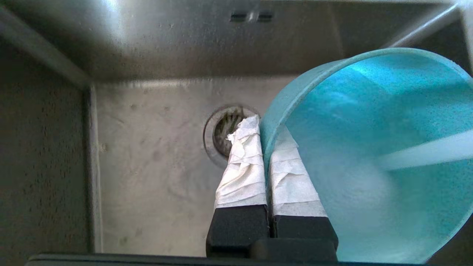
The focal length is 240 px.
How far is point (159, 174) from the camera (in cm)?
38.6
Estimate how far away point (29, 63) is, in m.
0.25
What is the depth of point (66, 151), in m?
0.31
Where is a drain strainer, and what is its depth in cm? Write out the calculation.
Location: (224, 120)
Endpoints: (209, 156), (239, 104)
Size in pixels = √((239 − 209)² + (156 − 104)²) = 60 px
Physical size ≈ 10.5 cm
Distance from the camera = focal length × physical size ÷ size in pixels = 240 × 10.5 ÷ 60 = 42.0 cm
